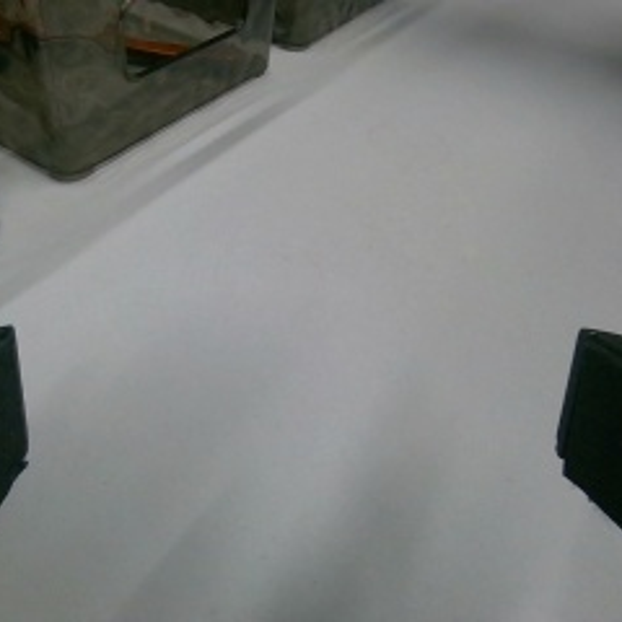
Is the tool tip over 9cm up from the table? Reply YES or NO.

NO.

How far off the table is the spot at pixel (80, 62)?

Approximately 4.6cm.

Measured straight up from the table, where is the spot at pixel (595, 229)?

Approximately 0.0cm.

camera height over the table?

Approximately 13.9cm.

